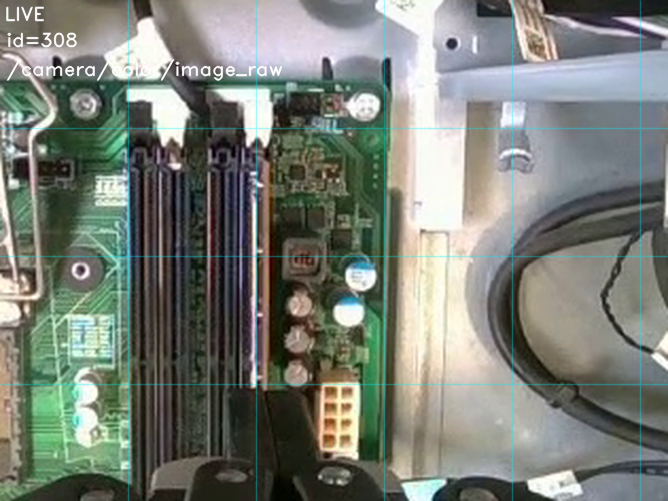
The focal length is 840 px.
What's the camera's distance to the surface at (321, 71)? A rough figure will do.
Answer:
It's about 0.22 meters away.
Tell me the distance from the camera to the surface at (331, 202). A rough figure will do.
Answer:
Depth: 0.22 meters.
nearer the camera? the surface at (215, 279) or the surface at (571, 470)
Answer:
That would be the surface at (215, 279).
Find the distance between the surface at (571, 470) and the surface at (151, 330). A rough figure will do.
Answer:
Somewhere around 0.13 meters.
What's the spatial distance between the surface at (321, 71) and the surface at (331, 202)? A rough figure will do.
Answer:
It's about 0.04 meters.
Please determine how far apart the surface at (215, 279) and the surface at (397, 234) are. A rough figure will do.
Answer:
Estimated: 0.05 meters.
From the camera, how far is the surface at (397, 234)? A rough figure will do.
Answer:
Depth: 0.24 meters.
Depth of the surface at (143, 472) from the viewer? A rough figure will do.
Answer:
It's roughly 0.22 meters from the lens.
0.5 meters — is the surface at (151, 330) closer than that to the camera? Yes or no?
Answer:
yes
